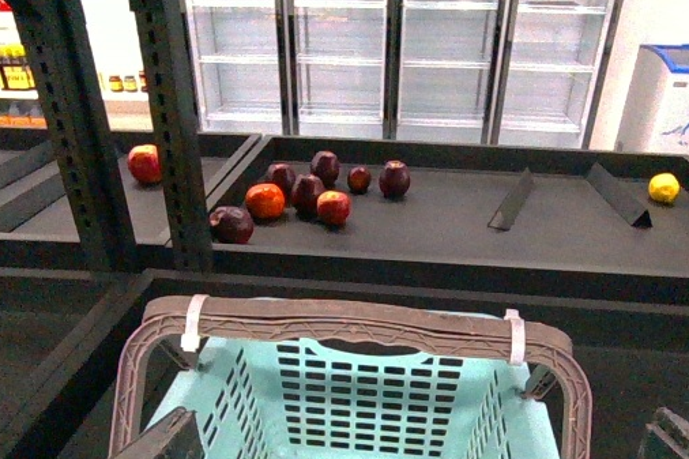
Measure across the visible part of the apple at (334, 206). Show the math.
True size ≈ 7.4 cm
Endpoints: (334, 191), (334, 225)
Size in pixels = 225 − 191 = 34 px
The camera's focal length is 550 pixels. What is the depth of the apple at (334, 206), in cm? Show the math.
Distance = focal length × true size / size in pixels = 550 × 7.4 / 34 = 119.7 cm
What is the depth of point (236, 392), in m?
0.51
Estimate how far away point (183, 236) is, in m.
0.84
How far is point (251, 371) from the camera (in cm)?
54.3
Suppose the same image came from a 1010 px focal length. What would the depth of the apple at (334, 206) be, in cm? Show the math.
Distance = focal length × true size / size in pixels = 1010 × 7.4 / 34 = 219.8 cm
